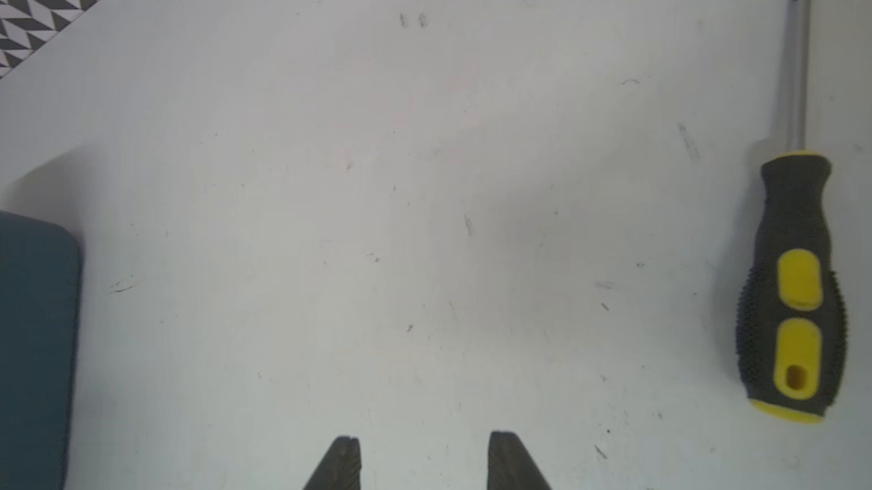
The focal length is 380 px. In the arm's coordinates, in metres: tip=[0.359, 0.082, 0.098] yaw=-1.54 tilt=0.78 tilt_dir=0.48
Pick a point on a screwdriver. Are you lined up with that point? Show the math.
Screwdriver: at (792, 318)
Spot straight below the gripper: (483, 391)
Offset right in the picture ≈ 0.103 m
Offset up in the picture ≈ 0.031 m
Picture right, in the arm's axes = (cos(yaw), sin(yaw)) = (cos(-1.54), sin(-1.54)) = (0.031, -1.000)
Picture up, in the arm's axes = (-sin(yaw), cos(yaw)) = (1.000, 0.031)
Move = offset right × picture right + offset up × picture up = 0.103 × (0.031, -1.000) + 0.031 × (1.000, 0.031) = (0.034, -0.102) m
Goal = tip + move = (0.359, 0.082) + (0.034, -0.102) = (0.393, -0.020) m
Distance to move = √(0.034² + (-0.102)²) = 0.108 m
Lined up (within 0.02 m)? 0.108 ≥ 0.02, so no
